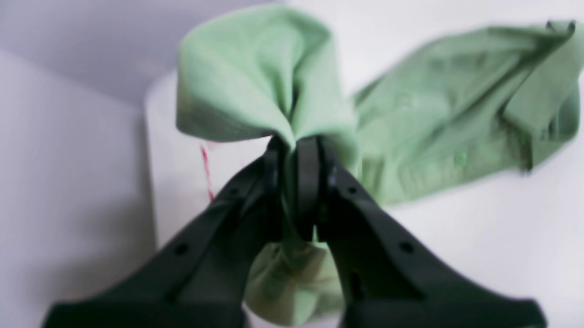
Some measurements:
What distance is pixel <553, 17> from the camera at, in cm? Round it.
28 cm
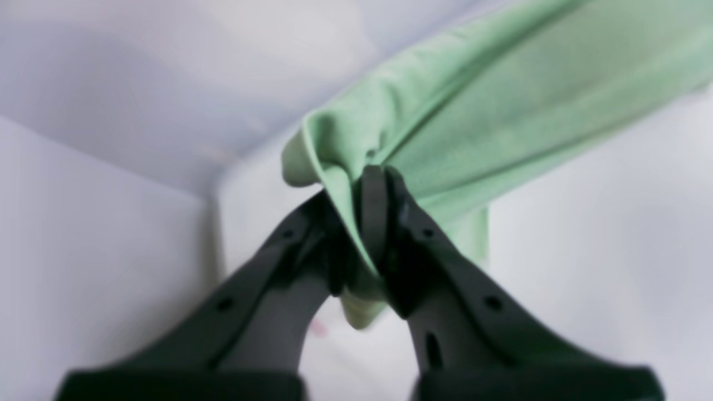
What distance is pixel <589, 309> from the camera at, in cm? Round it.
30 cm
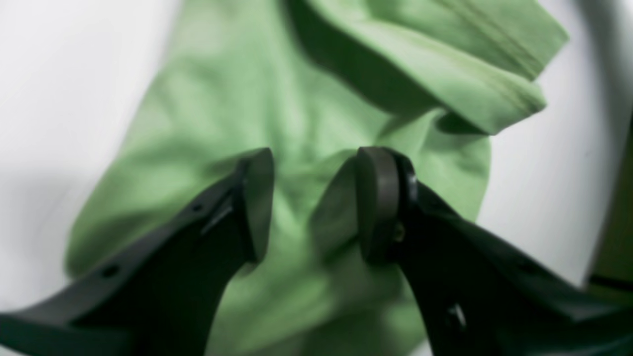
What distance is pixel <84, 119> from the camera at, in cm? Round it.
11 cm
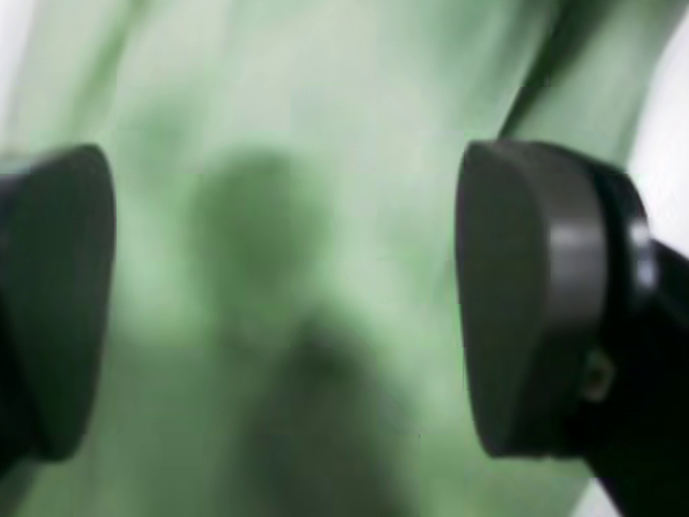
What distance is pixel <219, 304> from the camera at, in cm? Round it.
17 cm
